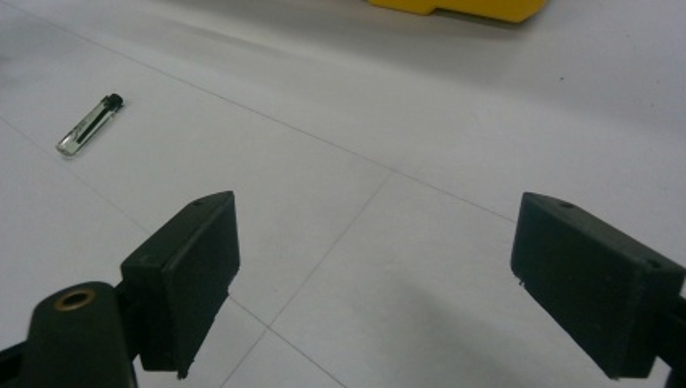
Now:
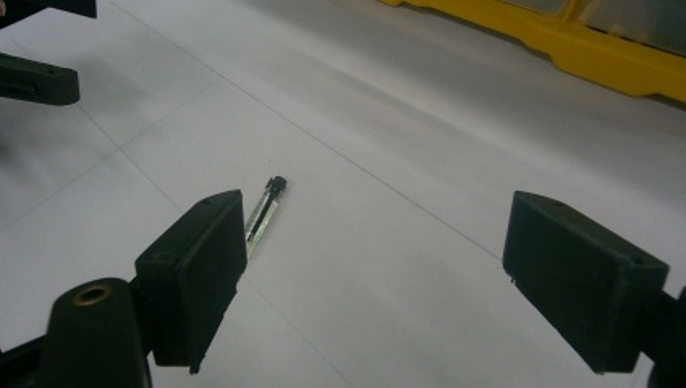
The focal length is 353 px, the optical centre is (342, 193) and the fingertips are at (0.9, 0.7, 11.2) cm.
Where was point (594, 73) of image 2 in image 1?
[393, 0]
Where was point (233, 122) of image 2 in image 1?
[90, 69]
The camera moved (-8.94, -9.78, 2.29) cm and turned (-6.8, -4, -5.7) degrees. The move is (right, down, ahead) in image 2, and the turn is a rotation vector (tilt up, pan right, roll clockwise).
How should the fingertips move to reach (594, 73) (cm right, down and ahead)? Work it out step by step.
In image 1: (393, 0)
Lens distortion: small
Without the rotation = (393, 0) rotated by (6.8, 4, 5.7) degrees = (446, -54)
Shift in x = 446 − 594 = -148 px
Pixels from centre = 446 − 342 = 104 px
Depth = (focal length × move right − pixels from centre × move ahead) / shift = (353 × (-8.94) − 104 × 2.29) / (-148) = (-3155.82 − 238.16) / (-148) = -3393.98 / (-148) = 22.9 cm
Right of the camera ≈ 16.5 cm
Down from the camera ≈ -7.9 cm
Offset = (right, down, depth) − fingertips = (16.5, -7.9, 22.9) − (0.9, 0.7, 11.2) = (15.6, -8.6, 11.7) cm
If I closed now, would that point be between the fingertips? no
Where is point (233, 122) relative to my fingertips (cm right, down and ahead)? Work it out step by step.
In image 1: (90, 69)
Lens distortion: small
Without the rotation = (90, 69) rotated by (6.8, 4, 5.7) degrees = (129, 3)
Shift in y = 3 − 122 = -119 px
Pixels from centre = 3 − 193 = -190 px
Depth = (focal length × move down − pixels from centre × move ahead) / shift = (353 × (-9.78) − (-190) × 2.29) / (-119) = (-3452.34 − (-435.1)) / (-119) = -3017.24 / (-119) = 25.4 cm
Right of the camera = (x − centre x) × depth / focal length = (233 − 342) × 25.4 / 353 = -7.8 cm
Down from the camera = (y − centre y) × depth / focal length = (122 − 193) × 25.4 / 353 = -5.1 cm
Offset = (right, down, depth) − fingertips = (-7.8, -5.1, 25.4) − (0.9, 0.7, 11.2) = (-8.7, -5.8, 14.2) cm
If I closed now, would that point be between the fingertips? no
